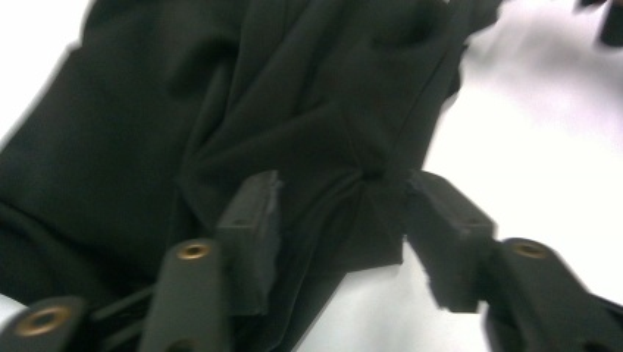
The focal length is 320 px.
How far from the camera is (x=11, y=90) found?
15.6 centimetres

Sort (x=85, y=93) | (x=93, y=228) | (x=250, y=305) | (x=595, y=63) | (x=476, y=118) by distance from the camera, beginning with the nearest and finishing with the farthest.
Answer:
(x=250, y=305)
(x=93, y=228)
(x=85, y=93)
(x=476, y=118)
(x=595, y=63)

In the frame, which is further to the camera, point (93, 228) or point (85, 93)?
point (85, 93)

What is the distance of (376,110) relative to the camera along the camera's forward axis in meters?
0.160

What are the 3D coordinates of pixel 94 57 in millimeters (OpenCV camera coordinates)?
(-93, -51, 136)

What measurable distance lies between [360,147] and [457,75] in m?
0.133

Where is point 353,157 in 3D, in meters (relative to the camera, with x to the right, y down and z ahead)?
(0.018, -0.008, 0.141)

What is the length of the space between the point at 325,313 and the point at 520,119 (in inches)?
7.57

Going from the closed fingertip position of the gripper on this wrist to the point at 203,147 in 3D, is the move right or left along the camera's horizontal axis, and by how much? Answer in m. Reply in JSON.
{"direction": "left", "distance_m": 0.052}

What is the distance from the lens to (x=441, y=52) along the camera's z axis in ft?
0.610

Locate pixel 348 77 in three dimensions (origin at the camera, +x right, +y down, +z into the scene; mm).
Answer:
(18, -49, 158)

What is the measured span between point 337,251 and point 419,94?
0.108m

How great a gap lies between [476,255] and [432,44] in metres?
0.151

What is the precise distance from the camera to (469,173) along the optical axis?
0.183 m

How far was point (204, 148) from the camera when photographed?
125 mm

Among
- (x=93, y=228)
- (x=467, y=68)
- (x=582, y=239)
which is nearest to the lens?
(x=93, y=228)

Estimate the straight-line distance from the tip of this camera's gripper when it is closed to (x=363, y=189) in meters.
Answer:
0.025

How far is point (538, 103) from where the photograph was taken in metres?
0.233

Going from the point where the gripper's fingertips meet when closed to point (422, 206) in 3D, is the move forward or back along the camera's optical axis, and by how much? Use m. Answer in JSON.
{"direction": "back", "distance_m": 0.028}

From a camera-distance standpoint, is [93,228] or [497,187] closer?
[93,228]

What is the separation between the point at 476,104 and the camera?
0.718ft

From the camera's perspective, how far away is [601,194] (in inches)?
7.65

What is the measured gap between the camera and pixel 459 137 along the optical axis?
0.198 meters

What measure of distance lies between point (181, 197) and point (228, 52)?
0.239ft

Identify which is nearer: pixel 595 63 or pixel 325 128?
pixel 325 128

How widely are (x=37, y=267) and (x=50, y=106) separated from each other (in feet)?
0.202

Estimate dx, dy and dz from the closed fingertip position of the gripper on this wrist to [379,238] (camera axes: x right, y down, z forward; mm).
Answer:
(17, 17, 11)
